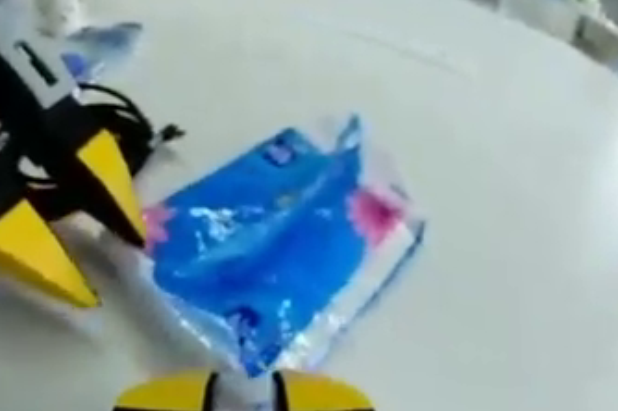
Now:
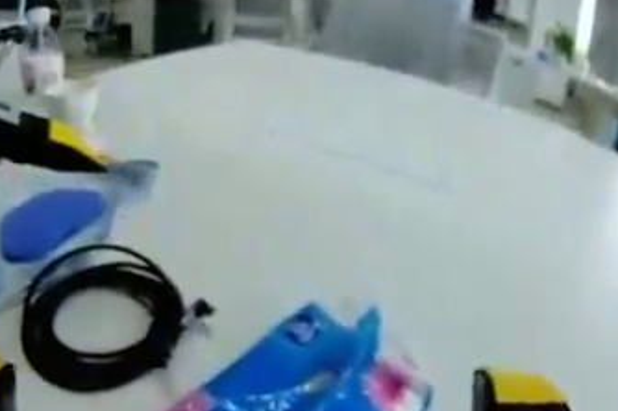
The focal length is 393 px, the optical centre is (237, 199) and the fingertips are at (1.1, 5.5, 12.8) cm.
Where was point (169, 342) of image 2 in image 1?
[134, 165]
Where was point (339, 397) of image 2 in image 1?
[316, 213]
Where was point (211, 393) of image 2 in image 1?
[170, 205]
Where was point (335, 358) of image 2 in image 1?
[313, 179]
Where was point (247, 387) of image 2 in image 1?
[211, 202]
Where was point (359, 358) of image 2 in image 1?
[340, 178]
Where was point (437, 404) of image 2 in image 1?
[429, 242]
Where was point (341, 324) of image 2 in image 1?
[322, 149]
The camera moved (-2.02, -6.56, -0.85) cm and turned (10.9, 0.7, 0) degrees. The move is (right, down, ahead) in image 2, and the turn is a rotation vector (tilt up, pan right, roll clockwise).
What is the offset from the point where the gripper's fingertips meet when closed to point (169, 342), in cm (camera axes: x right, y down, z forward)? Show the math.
Match in image 1: (134, 165)
Lens distortion: too large to triangulate
Estimated depth ≈ 22.2 cm
Right of the camera ≈ -4.0 cm
Down from the camera ≈ 8.6 cm
From the fingertips = (right, down, depth) − fingertips = (-4.0, 8.6, 22.2) − (1.1, 5.5, 12.8) = (-5.1, 3.1, 9.4) cm
Between the fingers? no
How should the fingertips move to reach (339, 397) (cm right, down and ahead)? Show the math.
Match in image 1: (316, 213)
Lens distortion: too large to triangulate
Estimated depth ≈ 16.9 cm
Right of the camera ≈ 5.0 cm
Down from the camera ≈ 9.6 cm
From the fingertips = (right, down, depth) − fingertips = (5.0, 9.6, 16.9) − (1.1, 5.5, 12.8) = (3.9, 4.1, 4.1) cm
Between the fingers? no
